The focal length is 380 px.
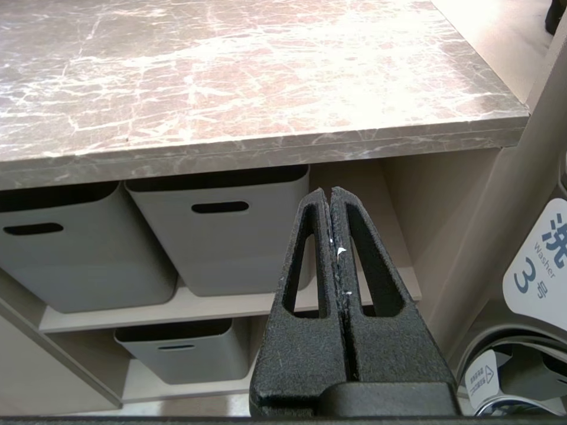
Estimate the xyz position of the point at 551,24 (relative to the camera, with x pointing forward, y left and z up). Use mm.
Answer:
(473, -341, 240)

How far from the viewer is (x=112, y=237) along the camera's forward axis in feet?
1.836

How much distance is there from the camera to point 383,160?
899mm

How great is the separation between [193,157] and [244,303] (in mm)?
413

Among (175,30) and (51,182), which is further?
(175,30)

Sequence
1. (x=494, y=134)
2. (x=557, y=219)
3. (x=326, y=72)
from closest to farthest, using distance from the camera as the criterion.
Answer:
(x=557, y=219)
(x=494, y=134)
(x=326, y=72)

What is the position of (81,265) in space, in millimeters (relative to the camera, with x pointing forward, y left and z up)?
(607, 316, -84)

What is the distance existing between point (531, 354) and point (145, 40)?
0.602 metres

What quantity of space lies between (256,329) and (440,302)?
2.039 ft

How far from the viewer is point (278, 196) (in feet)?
1.687

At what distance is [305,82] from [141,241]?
1.152 ft

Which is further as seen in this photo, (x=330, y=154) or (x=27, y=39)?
(x=27, y=39)

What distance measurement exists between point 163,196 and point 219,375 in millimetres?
647

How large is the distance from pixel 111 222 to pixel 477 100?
1.564 feet

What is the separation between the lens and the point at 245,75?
1.466 feet

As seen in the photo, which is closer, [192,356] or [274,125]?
[274,125]

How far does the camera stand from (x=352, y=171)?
0.946 m

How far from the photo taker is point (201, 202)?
1.707ft

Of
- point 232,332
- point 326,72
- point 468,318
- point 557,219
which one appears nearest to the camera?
point 557,219

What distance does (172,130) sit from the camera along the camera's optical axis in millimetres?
380

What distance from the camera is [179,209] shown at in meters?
0.530

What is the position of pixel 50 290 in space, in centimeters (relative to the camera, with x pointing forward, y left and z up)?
(66.3, 39.8, -13.4)

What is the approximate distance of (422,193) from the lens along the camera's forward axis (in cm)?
64.7
